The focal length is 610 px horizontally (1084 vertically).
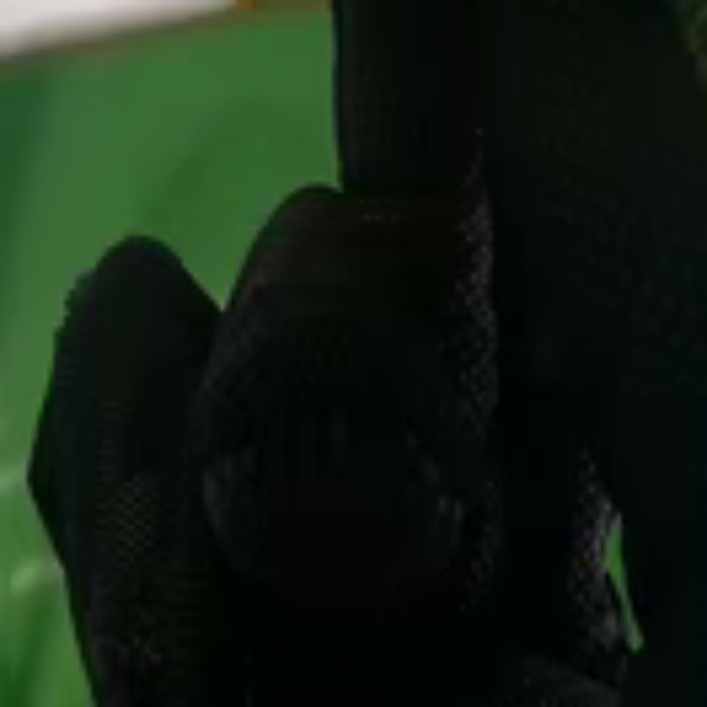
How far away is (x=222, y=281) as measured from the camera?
1.33 meters

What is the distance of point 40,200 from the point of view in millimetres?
1251

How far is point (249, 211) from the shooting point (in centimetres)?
133.8

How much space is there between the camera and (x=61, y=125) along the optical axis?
1.25m

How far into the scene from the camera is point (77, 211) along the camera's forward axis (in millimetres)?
1267

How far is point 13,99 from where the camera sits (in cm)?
122.4

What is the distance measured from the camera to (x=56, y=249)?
4.152ft

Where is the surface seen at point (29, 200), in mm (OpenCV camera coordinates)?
(-672, -179, 1247)

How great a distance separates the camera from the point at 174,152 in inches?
50.96

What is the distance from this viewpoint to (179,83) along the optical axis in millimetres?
1284

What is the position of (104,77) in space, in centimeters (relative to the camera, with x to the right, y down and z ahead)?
(-52.1, -32.5, 125.2)
